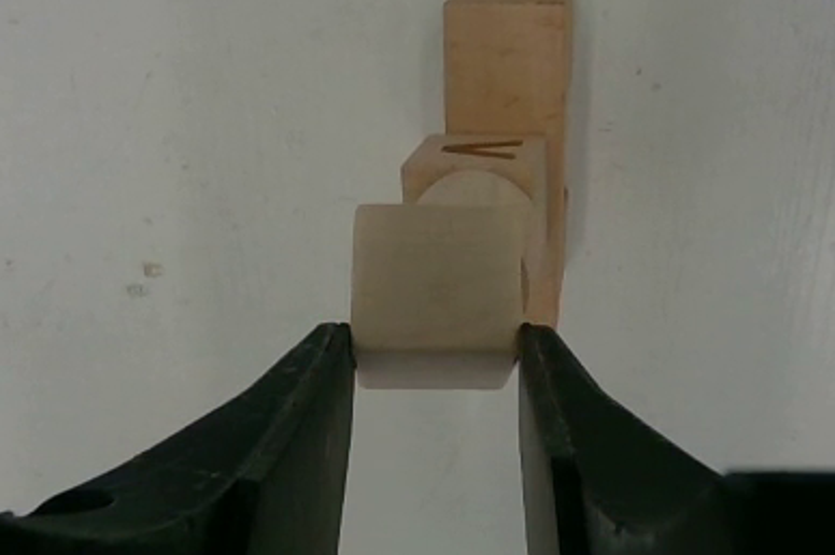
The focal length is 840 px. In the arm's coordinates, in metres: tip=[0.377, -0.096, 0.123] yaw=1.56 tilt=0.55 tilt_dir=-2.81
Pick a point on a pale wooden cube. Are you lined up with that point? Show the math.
Pale wooden cube: pixel (442, 293)
Spot straight below the gripper: (434, 378)
Offset right in the picture: about 0.001 m
Offset up in the picture: about 0.015 m
Picture right, in the arm's axes = (cos(yaw), sin(yaw)) = (cos(1.56), sin(1.56)) = (0.011, 1.000)
Picture up, in the arm's axes = (-sin(yaw), cos(yaw)) = (-1.000, 0.011)
Move = offset right * picture right + offset up * picture up = 0.001 * (0.011, 1.000) + 0.015 * (-1.000, 0.011) = (-0.015, 0.001) m
Goal = tip + move = (0.377, -0.096) + (-0.015, 0.001) = (0.362, -0.095) m
Distance to move = sqrt((-0.015)^2 + 0.001^2) = 0.015 m
Lined up (within 0.02 m)? 0.015 < 0.02, so yes
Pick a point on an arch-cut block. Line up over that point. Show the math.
Arch-cut block: pixel (478, 171)
Spot straight below the gripper: (434, 378)
Offset right in the picture: about 0.001 m
Offset up in the picture: about 0.030 m
Picture right, in the arm's axes = (cos(yaw), sin(yaw)) = (cos(1.56), sin(1.56)) = (0.011, 1.000)
Picture up, in the arm's axes = (-sin(yaw), cos(yaw)) = (-1.000, 0.011)
Move = offset right * picture right + offset up * picture up = 0.001 * (0.011, 1.000) + 0.030 * (-1.000, 0.011) = (-0.030, 0.001) m
Goal = tip + move = (0.377, -0.096) + (-0.030, 0.001) = (0.347, -0.095) m
Distance to move = sqrt((-0.030)^2 + 0.001^2) = 0.030 m
Lined up to begin with (within 0.02 m)? 0.030 >= 0.02, so no
